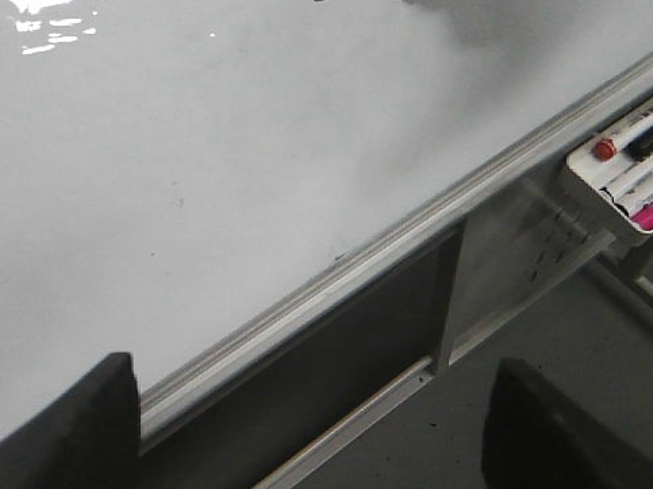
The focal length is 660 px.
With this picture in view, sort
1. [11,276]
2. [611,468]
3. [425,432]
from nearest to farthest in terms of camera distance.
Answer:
[611,468], [11,276], [425,432]

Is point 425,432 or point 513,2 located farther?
point 425,432

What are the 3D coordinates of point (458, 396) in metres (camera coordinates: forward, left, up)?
(1.164, -0.227, -0.260)

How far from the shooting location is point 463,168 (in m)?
0.35

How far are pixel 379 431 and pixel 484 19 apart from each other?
920 mm

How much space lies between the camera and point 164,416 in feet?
1.02

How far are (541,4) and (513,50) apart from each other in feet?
0.09

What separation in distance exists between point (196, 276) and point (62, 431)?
218 millimetres

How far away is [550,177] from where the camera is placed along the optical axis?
53.4 cm

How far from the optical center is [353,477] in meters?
1.11

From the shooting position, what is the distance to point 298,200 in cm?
31.2

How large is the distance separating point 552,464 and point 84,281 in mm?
227

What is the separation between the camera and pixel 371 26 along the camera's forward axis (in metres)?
0.30

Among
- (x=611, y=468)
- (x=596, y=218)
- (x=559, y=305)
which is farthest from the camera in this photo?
(x=559, y=305)

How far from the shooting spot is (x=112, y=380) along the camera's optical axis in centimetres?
9.9

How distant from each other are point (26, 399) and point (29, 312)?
0.04 m

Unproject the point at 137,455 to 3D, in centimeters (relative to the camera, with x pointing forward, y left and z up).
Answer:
(11.4, 3.2, -3.6)

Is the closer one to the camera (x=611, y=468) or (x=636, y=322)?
(x=611, y=468)

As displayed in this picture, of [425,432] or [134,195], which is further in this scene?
[425,432]

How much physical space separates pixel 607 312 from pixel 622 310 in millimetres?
27

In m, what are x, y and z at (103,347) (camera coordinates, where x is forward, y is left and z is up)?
(0.291, 0.097, -0.045)

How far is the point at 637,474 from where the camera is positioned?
0.08 meters

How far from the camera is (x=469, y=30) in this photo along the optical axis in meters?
0.32
